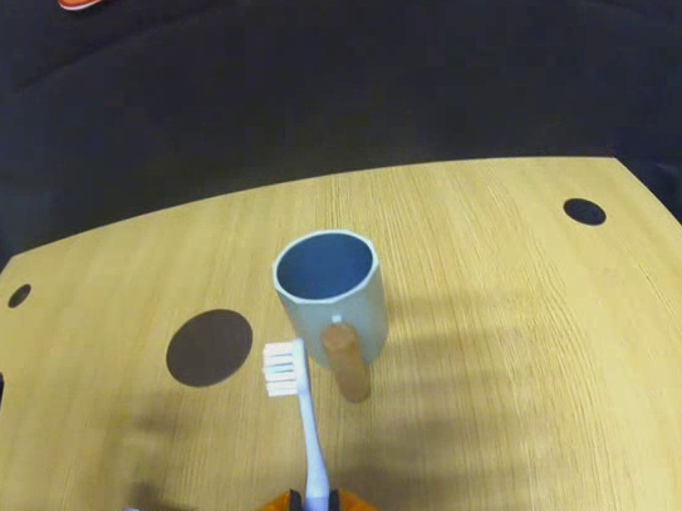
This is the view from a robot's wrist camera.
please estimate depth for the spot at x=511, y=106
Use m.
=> around 0.427 meters
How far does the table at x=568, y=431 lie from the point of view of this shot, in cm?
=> around 23.2 centimeters
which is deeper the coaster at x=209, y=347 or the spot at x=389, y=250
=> the spot at x=389, y=250
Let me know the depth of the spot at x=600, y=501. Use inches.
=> around 7.2 inches
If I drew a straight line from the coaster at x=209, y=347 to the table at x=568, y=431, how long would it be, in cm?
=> around 32.0 centimeters
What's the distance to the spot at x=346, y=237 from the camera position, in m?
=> around 0.305 meters
